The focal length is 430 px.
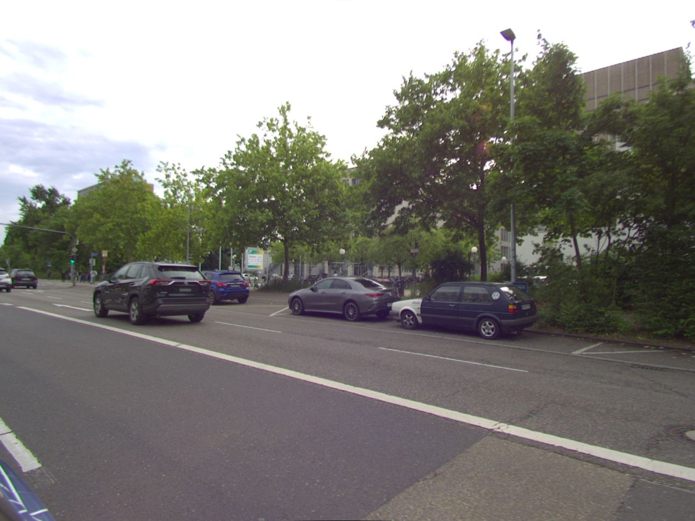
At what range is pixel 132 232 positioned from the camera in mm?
50215

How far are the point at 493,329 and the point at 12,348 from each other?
1007 cm

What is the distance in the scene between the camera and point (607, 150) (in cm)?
1178

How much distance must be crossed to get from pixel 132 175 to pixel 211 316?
42.2m

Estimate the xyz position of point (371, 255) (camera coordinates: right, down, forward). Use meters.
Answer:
(2.62, -0.60, 47.05)

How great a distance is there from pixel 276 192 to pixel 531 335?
17.7 m

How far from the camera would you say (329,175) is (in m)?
27.7

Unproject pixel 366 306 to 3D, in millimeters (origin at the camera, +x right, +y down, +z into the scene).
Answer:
(609, 1411, 13804)

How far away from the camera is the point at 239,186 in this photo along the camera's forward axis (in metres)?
28.7

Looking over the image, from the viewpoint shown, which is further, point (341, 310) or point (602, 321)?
point (341, 310)

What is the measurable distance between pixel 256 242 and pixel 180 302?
22212mm

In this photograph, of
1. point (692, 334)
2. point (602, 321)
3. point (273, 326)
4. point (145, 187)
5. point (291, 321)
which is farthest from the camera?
point (145, 187)

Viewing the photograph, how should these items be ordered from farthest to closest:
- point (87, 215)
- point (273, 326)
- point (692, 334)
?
1. point (87, 215)
2. point (273, 326)
3. point (692, 334)

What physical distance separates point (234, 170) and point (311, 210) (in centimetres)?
687

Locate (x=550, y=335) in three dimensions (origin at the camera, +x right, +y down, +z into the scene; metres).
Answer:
(5.32, 1.93, 11.42)

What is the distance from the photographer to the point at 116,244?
143 ft

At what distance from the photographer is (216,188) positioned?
3037 centimetres

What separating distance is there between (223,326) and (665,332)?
11.3 m

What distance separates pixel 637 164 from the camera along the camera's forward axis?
36.7ft

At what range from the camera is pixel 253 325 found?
1347 cm

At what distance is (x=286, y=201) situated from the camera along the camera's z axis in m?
26.0

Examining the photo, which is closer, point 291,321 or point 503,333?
point 503,333

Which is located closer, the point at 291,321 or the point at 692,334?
the point at 692,334
